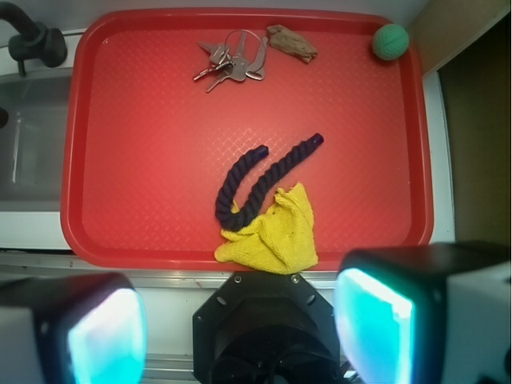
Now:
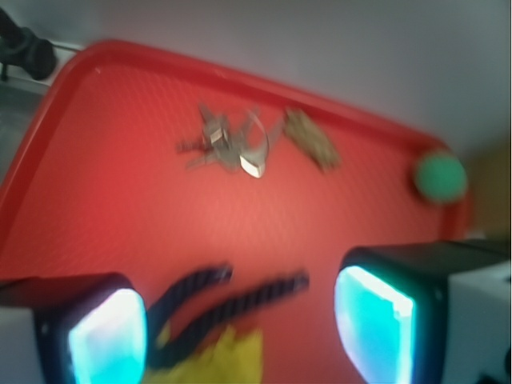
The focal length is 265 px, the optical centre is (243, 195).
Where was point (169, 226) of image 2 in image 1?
[210, 135]
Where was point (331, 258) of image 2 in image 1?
[332, 119]
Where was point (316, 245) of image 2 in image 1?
[319, 114]
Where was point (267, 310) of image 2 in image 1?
[301, 168]
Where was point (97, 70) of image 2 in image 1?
[105, 41]
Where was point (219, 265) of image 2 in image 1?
[257, 147]
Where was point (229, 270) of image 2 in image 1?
[265, 148]
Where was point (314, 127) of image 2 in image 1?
[290, 31]
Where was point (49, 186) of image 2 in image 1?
[104, 139]
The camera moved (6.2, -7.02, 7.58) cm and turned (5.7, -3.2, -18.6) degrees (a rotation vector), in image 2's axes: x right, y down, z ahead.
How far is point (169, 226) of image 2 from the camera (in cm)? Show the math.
In image 1: (210, 135)
Lens distortion: small
Corrected for the turn = (210, 135) rotated by (-5.7, 3.2, 18.6) degrees = (241, 157)
Parallax in x = 241 − 169 = 72 px
Pixels from centre = 241 − 243 = -2 px
Depth = (focal length × move right − pixels from centre × move ahead) ÷ parallax = (265 × 6.2 − (-2) × 7.58) ÷ 72 = (1643 − (-15.16)) ÷ 72 = 1658.16 ÷ 72 = 23.0 cm
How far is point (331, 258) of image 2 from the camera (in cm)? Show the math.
In image 1: (332, 119)
Lens distortion: small
Corrected for the turn = (332, 119) rotated by (-5.7, 3.2, 18.6) degrees = (362, 180)
Parallax in y = 180 − 258 = -78 px
Pixels from centre = 180 − 195 = -15 px
Depth = (focal length × move down − pixels from centre × move ahead) ÷ parallax = (265 × (-7.02) − (-15) × 7.58) ÷ (-78) = (-1860.3 − (-113.7)) ÷ (-78) = -1746.6 ÷ (-78) = 22.4 cm
